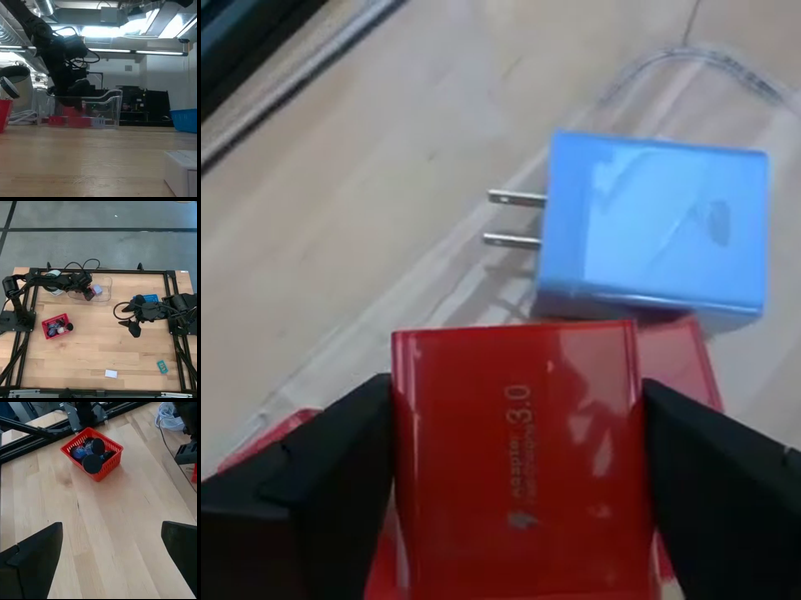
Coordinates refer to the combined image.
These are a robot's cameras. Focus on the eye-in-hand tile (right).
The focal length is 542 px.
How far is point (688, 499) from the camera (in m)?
0.082
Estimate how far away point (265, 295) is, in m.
0.168
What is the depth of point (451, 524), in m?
0.091
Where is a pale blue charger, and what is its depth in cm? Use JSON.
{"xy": [648, 225], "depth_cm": 13.6}
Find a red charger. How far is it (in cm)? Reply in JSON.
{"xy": [519, 450], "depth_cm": 9.3}
